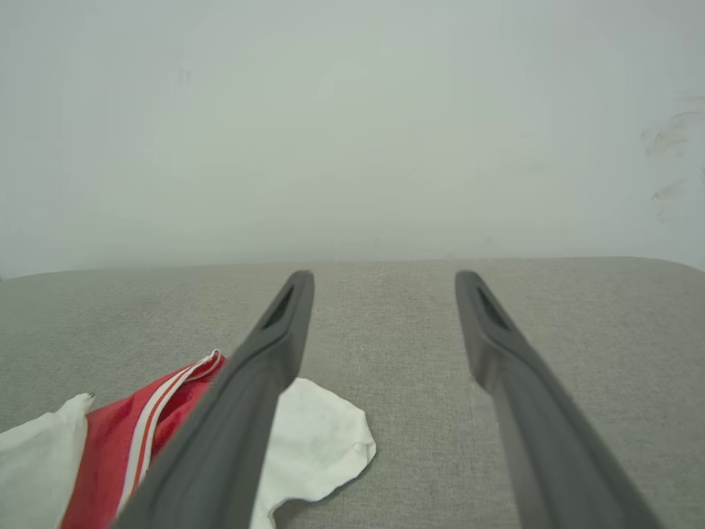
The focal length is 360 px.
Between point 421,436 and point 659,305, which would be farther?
point 659,305

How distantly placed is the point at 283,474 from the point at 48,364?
30.3cm

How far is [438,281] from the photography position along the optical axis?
422 millimetres

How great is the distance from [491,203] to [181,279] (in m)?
0.492

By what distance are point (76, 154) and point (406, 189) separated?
59.5 cm

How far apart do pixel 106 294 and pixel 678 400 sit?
63.8 cm

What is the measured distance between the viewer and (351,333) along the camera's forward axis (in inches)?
13.89

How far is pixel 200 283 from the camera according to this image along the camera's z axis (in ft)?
1.610

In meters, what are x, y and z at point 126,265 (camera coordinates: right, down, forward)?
(-0.470, 0.002, 0.774)

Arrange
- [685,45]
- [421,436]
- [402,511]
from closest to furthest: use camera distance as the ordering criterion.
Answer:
[402,511], [421,436], [685,45]

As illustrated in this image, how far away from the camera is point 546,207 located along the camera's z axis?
573mm

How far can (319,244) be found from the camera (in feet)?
2.212

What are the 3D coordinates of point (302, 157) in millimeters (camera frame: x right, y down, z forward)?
(-82, -177, 597)

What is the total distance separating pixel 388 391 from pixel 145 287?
0.383 metres

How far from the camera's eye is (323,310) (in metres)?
0.394

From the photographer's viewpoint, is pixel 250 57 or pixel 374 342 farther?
pixel 250 57

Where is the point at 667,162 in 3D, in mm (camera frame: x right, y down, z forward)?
(489, -159, 508)

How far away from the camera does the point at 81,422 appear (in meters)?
0.253

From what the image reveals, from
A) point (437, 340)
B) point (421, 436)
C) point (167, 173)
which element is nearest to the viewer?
point (421, 436)

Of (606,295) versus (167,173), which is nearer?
(606,295)

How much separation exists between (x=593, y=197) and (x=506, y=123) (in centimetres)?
19.4

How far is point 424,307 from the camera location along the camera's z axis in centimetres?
37.7

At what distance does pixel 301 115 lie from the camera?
22.19 inches
